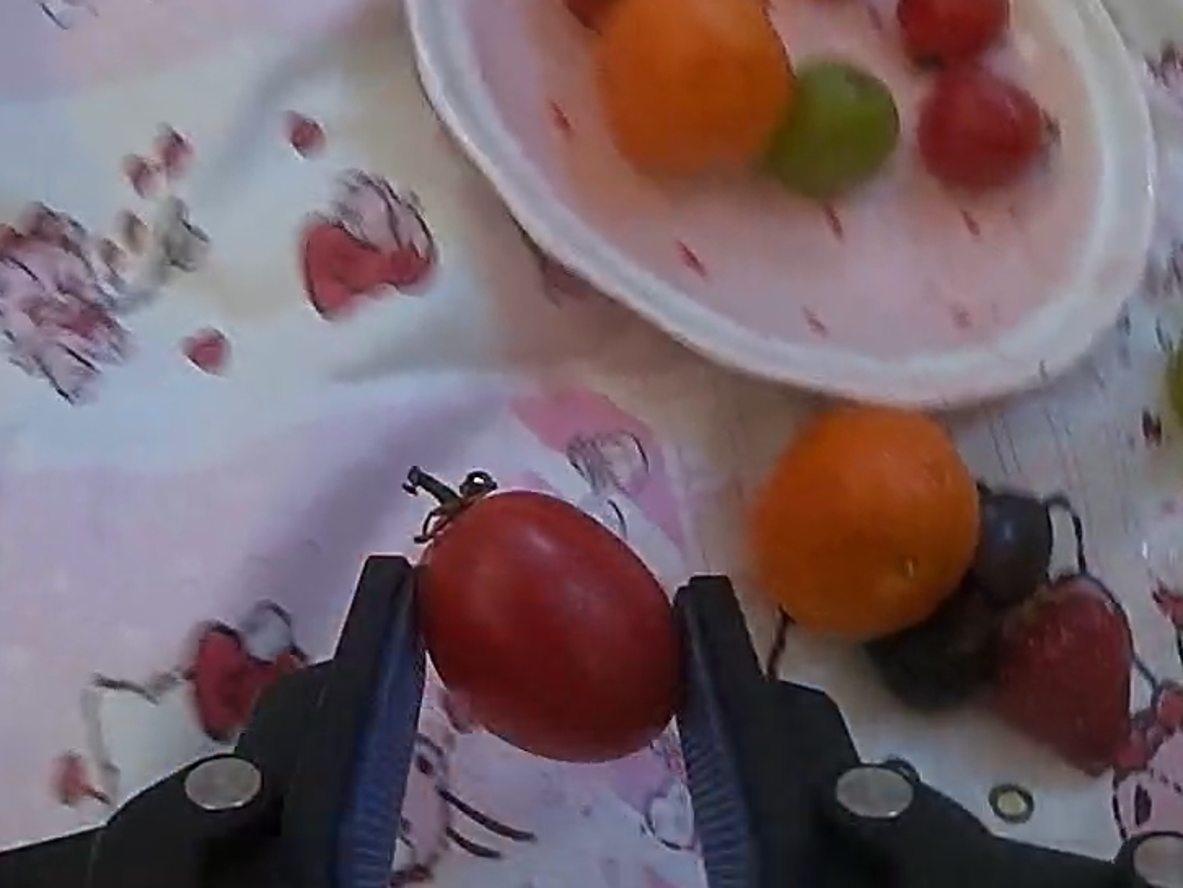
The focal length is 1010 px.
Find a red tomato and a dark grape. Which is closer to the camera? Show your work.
Red tomato: at (551, 642), depth ≈ 10.4 cm
Dark grape: at (1009, 536), depth ≈ 18.7 cm
Comparison: 10.4 < 18.7
Answer: red tomato
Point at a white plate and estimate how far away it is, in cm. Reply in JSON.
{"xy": [1094, 312], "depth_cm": 20.6}
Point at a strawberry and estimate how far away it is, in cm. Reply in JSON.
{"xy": [1066, 668], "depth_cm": 16.5}
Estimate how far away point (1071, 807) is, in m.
0.16
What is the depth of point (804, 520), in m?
0.17
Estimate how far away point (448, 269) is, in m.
0.19
